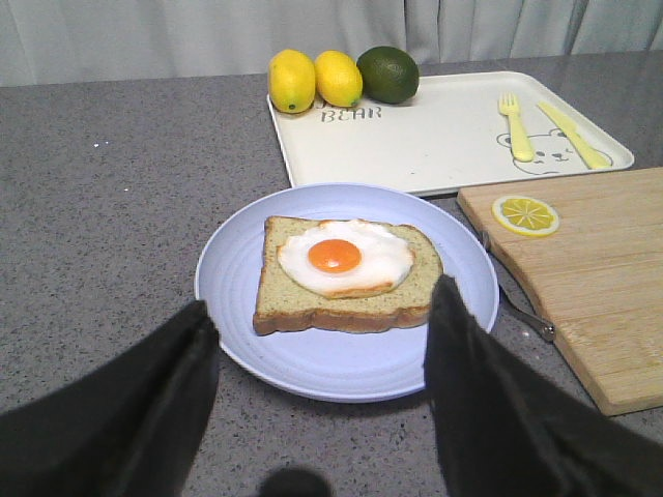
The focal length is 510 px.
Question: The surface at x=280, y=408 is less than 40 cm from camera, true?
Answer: Yes

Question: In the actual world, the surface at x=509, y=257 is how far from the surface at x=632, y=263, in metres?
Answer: 0.097 m

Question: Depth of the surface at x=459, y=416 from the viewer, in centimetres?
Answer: 9.9 cm

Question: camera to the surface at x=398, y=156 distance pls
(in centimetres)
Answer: 57.2 cm

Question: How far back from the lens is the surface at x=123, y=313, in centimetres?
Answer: 38.8 cm

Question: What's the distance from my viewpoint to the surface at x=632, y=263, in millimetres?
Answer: 416 mm

